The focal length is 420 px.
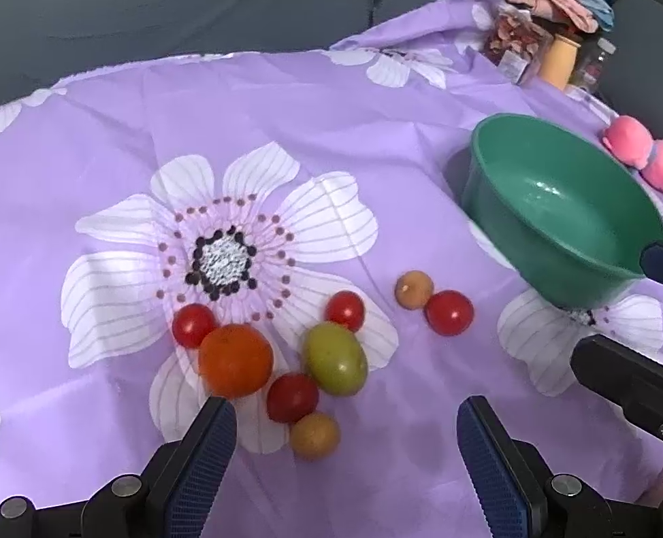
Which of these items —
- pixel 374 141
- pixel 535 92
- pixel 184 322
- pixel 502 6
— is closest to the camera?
pixel 184 322

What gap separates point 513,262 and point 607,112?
673mm

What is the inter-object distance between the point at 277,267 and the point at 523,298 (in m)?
0.17

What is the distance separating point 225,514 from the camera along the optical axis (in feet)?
0.57

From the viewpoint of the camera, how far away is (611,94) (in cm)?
68.1

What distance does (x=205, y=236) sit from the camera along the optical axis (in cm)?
27.6

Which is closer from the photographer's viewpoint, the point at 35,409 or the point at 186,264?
the point at 35,409

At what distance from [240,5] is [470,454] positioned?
0.62 m

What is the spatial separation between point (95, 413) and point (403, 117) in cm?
41.9

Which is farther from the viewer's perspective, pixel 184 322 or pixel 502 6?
pixel 502 6

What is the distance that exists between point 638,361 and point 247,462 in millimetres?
187

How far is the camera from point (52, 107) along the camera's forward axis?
1.237 feet

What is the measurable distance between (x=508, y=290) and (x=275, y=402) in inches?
7.04

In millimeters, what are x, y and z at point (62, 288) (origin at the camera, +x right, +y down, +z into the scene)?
(-171, 10, 227)

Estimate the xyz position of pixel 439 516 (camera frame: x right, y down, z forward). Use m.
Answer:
(0.055, 0.127, 0.184)

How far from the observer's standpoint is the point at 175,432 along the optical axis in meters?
0.20

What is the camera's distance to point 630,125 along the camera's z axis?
0.54m

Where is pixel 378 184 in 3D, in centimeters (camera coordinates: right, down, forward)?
(3.7, -6.8, 33.2)

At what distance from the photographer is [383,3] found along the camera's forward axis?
59.3 centimetres

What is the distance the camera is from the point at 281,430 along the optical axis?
219 mm

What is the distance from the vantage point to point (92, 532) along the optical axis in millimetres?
57

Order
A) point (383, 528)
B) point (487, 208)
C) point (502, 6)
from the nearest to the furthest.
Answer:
1. point (383, 528)
2. point (487, 208)
3. point (502, 6)

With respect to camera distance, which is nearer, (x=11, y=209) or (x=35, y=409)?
(x=35, y=409)
